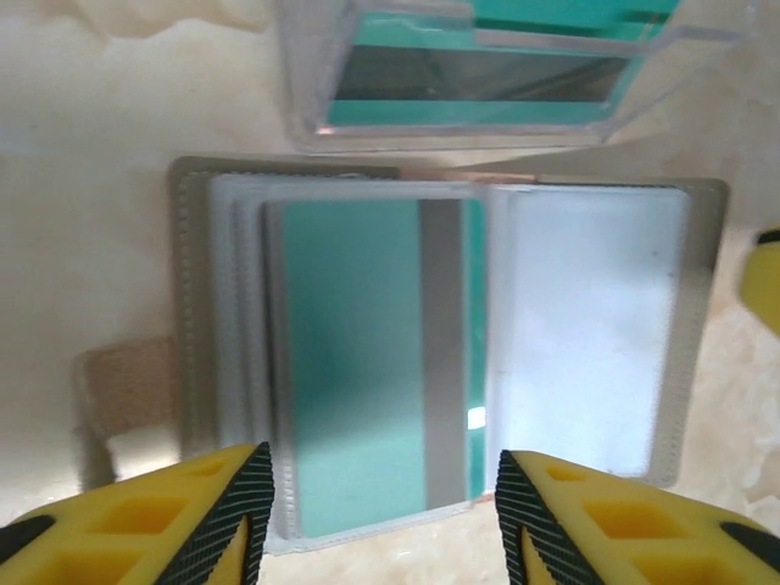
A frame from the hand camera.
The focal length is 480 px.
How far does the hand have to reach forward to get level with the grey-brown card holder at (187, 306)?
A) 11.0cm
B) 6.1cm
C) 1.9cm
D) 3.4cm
D
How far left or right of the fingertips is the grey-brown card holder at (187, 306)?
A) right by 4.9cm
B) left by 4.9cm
B
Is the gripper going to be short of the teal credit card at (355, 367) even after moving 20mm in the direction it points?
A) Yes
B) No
A
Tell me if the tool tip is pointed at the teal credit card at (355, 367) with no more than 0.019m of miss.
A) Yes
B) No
A
